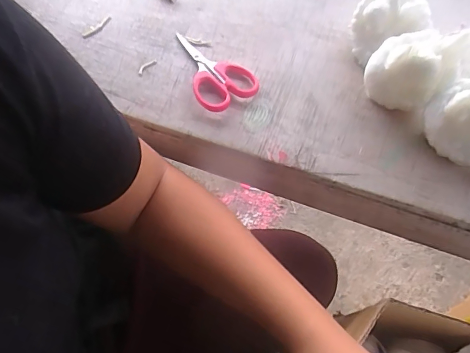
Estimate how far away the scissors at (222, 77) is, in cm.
40.5
